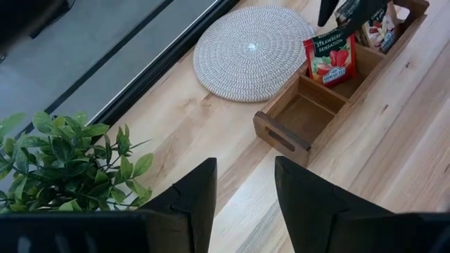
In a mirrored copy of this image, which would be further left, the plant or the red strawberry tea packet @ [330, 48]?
the red strawberry tea packet
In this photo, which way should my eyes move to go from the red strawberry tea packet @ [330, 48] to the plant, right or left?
left
